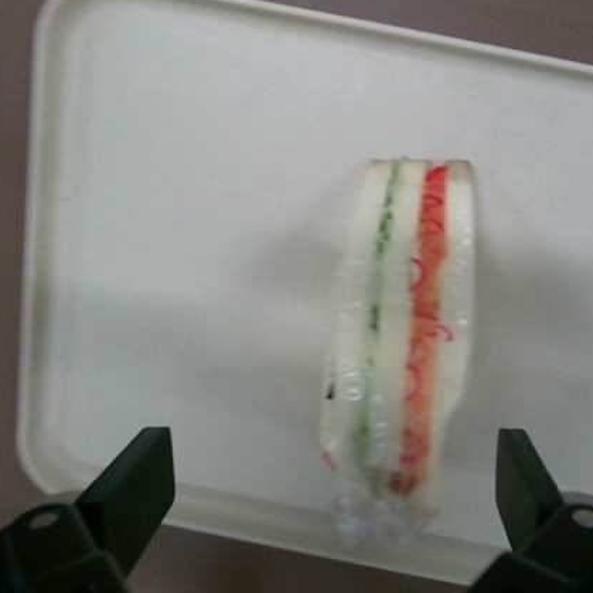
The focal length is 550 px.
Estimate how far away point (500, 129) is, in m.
0.249
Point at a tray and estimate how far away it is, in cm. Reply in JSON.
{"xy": [208, 126], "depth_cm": 25.5}
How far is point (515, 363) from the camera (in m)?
0.273
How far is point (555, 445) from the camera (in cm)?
28.1
